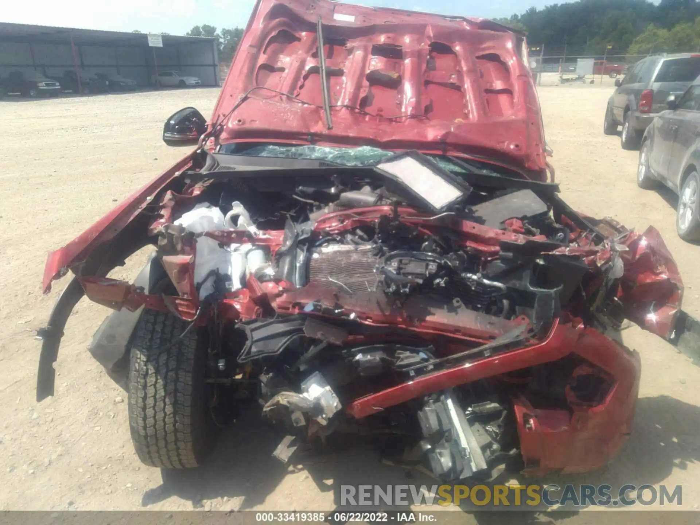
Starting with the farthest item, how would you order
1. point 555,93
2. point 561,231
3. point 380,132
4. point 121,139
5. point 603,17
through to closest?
point 603,17, point 555,93, point 121,139, point 380,132, point 561,231

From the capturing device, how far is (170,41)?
37.0 m

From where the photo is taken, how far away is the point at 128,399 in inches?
99.4

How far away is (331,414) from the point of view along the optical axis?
2189mm

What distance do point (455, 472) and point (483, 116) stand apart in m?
2.48

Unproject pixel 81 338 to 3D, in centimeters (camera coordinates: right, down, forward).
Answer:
(-198, 56, 389)

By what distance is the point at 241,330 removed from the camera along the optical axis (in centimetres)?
247

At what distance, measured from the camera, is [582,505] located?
258 centimetres

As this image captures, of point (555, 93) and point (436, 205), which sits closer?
point (436, 205)

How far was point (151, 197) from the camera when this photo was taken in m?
2.96

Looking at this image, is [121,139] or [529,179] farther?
[121,139]

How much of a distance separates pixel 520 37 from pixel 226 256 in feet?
10.4

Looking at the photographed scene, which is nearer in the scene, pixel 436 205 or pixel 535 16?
pixel 436 205

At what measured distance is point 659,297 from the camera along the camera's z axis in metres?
2.62

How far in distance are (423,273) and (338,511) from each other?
4.09 ft

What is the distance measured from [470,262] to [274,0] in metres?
2.92

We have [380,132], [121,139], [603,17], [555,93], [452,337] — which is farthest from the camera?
[603,17]

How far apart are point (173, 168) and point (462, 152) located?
1827mm

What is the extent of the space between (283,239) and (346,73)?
1.86m

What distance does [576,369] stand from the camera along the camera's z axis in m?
2.28

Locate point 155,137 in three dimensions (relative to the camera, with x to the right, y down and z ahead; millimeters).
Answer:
(-4503, -2905, 12242)

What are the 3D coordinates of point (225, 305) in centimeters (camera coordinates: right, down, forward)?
(-56, 19, 236)

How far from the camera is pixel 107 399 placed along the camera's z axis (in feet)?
10.8
